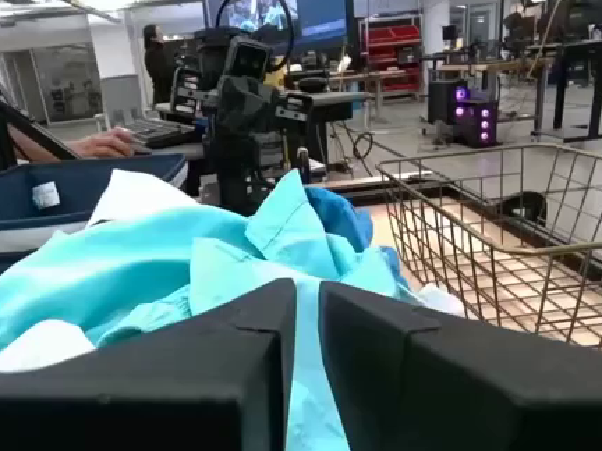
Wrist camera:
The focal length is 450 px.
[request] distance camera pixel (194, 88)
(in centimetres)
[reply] About 59.9 centimetres
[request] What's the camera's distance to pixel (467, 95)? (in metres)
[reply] About 4.779 metres
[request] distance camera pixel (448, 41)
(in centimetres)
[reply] About 508.3 centimetres
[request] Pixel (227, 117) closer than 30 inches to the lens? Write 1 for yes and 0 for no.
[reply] 1
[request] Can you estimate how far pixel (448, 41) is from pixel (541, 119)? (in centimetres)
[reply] About 130.3 centimetres
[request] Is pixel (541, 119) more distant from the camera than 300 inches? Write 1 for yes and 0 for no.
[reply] 0
